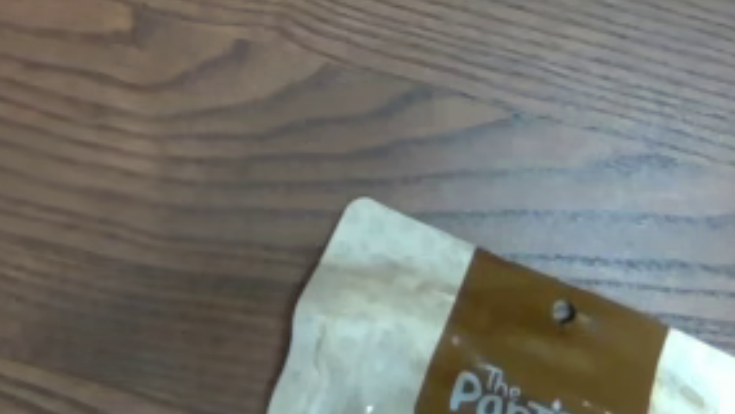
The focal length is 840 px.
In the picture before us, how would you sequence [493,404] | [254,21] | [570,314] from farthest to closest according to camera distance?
[254,21] > [570,314] > [493,404]

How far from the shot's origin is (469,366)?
9.89 inches

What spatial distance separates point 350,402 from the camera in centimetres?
25.3

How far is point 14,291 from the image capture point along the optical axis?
0.285 metres

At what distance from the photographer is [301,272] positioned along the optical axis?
0.921ft

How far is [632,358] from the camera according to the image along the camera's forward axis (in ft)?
0.867

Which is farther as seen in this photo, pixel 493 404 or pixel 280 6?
pixel 280 6

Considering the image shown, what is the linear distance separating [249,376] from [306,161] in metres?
0.073

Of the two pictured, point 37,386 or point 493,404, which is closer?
point 493,404

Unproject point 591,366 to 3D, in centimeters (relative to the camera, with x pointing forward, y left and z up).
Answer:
(26.0, -7.1, -5.0)

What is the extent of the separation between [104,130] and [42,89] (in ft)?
0.083

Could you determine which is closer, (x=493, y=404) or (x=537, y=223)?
(x=493, y=404)

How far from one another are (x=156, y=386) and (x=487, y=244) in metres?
0.118

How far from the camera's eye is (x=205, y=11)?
291mm

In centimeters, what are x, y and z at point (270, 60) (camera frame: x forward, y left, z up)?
(28.8, 3.2, 4.9)

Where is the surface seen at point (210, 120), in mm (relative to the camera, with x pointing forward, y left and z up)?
(287, 52, 29)

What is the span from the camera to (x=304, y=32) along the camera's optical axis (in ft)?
0.947

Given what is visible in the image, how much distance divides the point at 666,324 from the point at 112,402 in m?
0.184

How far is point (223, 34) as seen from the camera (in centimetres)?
29.0

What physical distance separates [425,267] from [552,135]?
0.204ft

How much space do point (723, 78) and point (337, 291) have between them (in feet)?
0.491

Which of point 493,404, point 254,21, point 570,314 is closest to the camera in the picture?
point 493,404

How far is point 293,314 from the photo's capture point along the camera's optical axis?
0.918 feet
